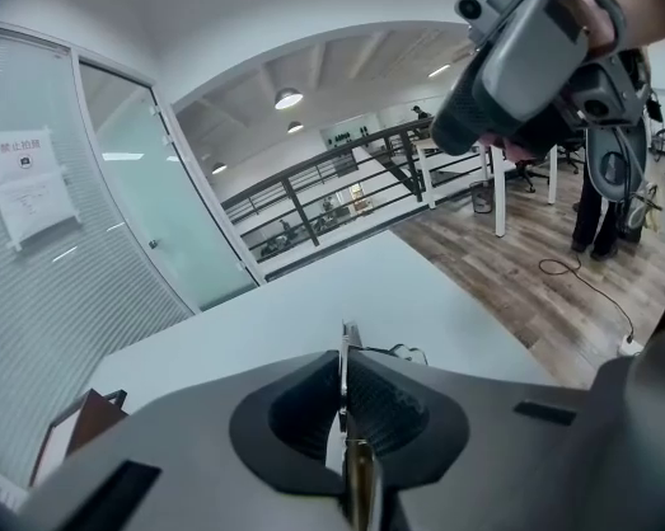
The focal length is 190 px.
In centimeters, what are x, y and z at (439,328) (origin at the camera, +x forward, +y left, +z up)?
(15.5, -9.6, -5.8)

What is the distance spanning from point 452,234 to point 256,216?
2.169m

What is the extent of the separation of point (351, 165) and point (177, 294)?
211.7 centimetres

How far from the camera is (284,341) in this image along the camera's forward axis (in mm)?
220

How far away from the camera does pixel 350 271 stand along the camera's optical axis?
0.288m

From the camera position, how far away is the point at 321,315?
0.766 feet

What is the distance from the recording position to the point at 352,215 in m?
2.364

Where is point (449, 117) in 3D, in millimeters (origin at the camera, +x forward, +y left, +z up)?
(73, -59, 76)

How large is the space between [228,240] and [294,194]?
2.770ft

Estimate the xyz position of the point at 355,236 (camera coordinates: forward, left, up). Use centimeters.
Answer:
(210.7, -25.4, 32.0)

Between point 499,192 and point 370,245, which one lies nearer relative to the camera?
point 370,245

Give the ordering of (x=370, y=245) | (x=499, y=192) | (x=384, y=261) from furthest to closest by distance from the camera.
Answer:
(x=499, y=192)
(x=370, y=245)
(x=384, y=261)

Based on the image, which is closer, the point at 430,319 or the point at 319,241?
the point at 430,319

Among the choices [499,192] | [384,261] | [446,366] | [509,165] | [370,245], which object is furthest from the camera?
[509,165]

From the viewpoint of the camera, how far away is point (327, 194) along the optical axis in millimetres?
2201

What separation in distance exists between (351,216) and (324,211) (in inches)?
13.57

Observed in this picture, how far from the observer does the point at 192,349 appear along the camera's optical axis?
0.266 m

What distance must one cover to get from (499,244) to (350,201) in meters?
1.644

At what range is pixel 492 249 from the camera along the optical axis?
1132 millimetres

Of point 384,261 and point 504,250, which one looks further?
point 504,250

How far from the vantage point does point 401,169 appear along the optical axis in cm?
210.0

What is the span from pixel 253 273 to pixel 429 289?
6.670 feet

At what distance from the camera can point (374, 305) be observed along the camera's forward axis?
8.38 inches
